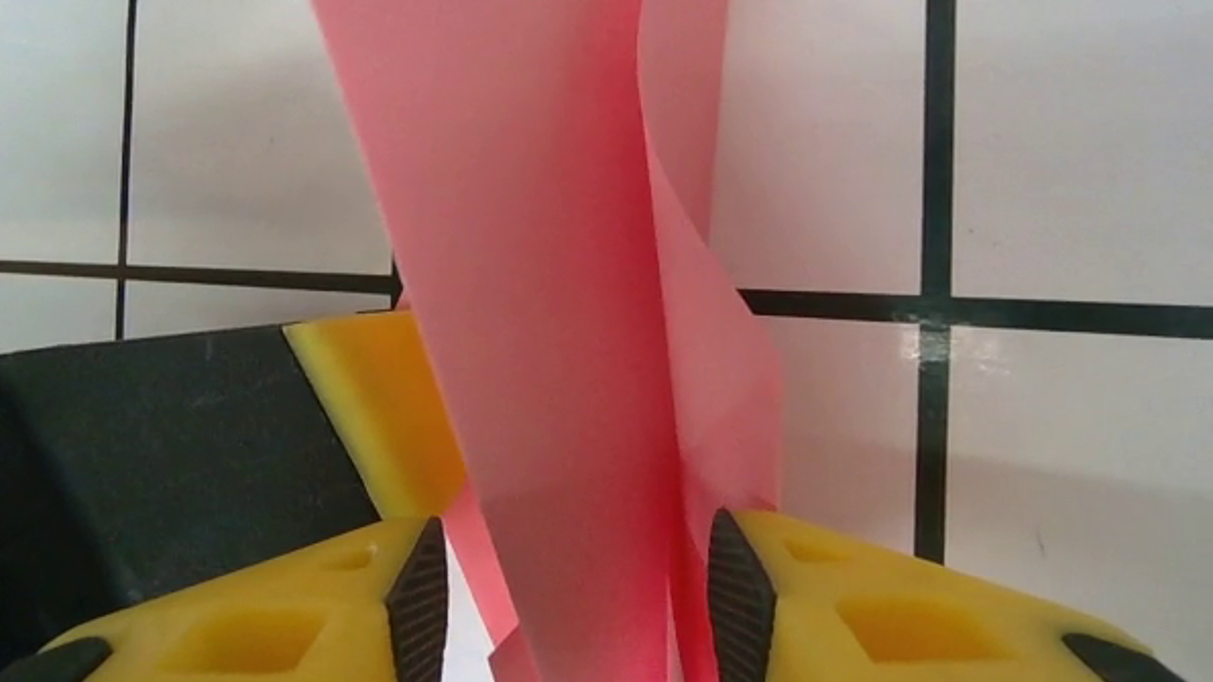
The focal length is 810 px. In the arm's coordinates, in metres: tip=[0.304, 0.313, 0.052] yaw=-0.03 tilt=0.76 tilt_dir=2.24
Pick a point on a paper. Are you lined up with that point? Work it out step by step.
Paper: at (623, 351)
Spot straight below the gripper: (666, 515)
Gap right in the picture ~ -0.005 m
Gap up in the picture ~ 0.023 m
Picture right, in the arm's axes = (cos(yaw), sin(yaw)) = (cos(-0.03), sin(-0.03)) = (1.000, -0.030)
Picture up, in the arm's axes = (-sin(yaw), cos(yaw)) = (0.030, 1.000)
Move = gap right * picture right + gap up * picture up = -0.005 * (1.000, -0.030) + 0.023 * (0.030, 1.000) = (-0.004, 0.023) m
New position = tip + move = (0.304, 0.313) + (-0.004, 0.023) = (0.300, 0.336) m
Distance to move = sqrt((-0.004)**2 + 0.023**2) = 0.023 m
Lined up (within 0.02 m)? 0.023 >= 0.02, so no
